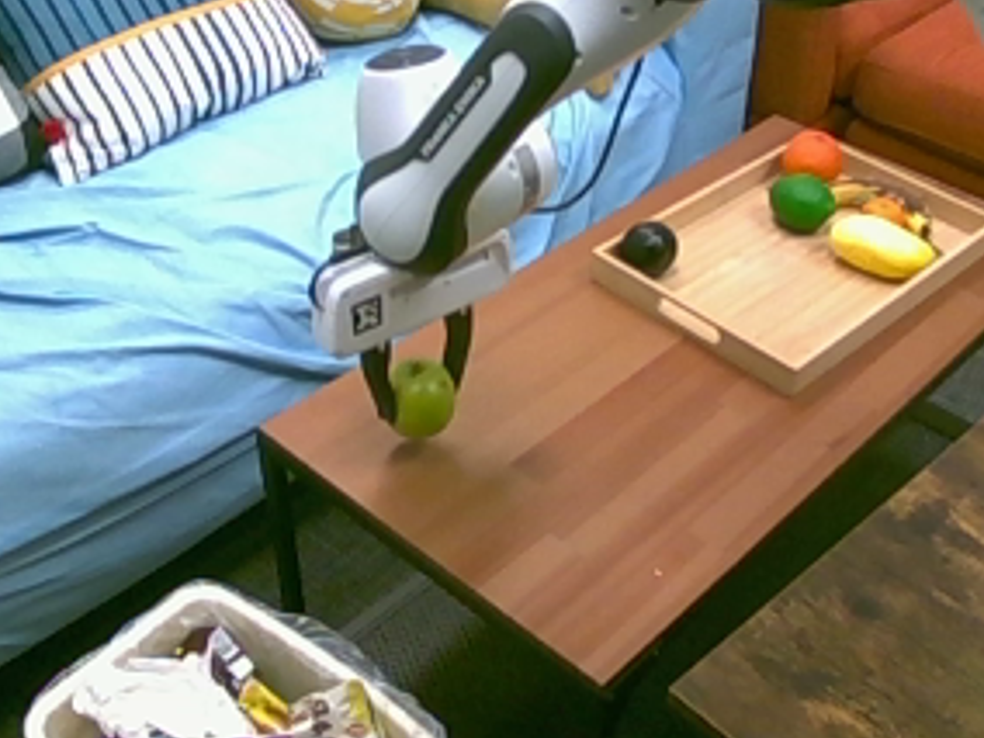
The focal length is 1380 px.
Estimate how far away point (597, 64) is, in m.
0.943
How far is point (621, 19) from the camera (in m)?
0.924
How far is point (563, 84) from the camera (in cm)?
94.5
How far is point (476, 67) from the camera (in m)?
0.956
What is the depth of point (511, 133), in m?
0.963
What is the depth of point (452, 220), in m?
1.012
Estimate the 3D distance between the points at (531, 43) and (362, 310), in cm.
34.9
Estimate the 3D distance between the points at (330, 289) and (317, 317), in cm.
3.6
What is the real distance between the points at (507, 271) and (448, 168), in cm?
29.8
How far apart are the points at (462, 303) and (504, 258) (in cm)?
5.6
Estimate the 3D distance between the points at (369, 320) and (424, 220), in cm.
20.6
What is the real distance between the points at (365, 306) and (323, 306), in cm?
3.6
